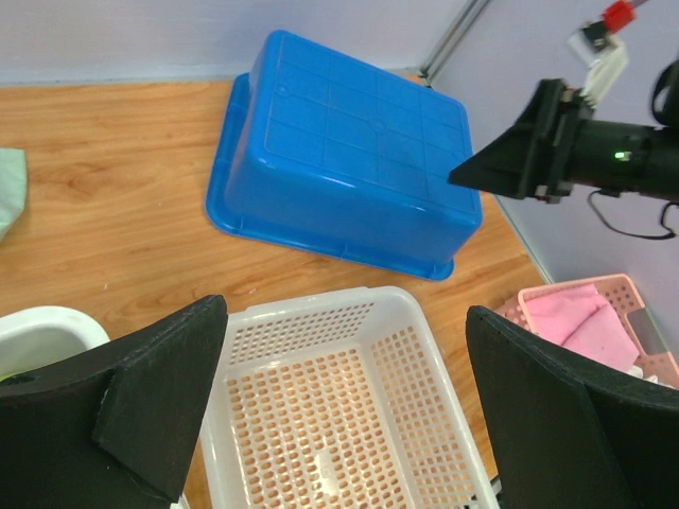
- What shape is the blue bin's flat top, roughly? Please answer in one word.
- Rectangular
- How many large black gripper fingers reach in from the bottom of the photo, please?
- Two fingers
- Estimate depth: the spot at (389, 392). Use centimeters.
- 52.0 cm
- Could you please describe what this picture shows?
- A wooden surface holds several plastic containers, including an upside-down blue bin and an empty off-white basket, with black gripper fingers in the foreground and part of another robot arm at the upper right.
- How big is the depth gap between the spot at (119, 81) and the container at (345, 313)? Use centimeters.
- 10.8 cm
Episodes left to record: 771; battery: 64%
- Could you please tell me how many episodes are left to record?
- There are 771 episodes left to record.
